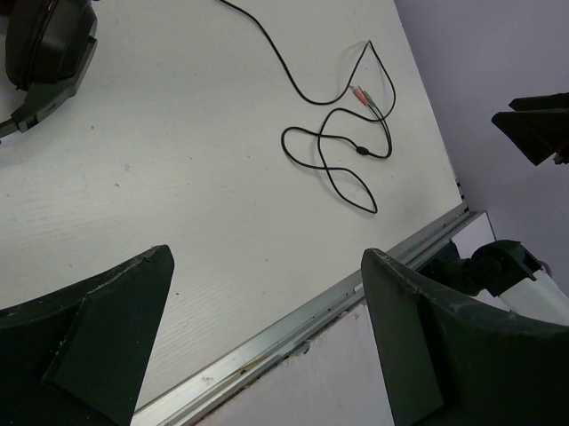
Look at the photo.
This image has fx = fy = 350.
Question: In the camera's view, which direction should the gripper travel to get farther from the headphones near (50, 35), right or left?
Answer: Right.

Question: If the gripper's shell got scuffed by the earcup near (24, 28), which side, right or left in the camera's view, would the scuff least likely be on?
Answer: Right.

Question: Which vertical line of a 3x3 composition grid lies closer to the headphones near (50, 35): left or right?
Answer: Left.

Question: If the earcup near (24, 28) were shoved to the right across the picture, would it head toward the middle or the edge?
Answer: The middle.

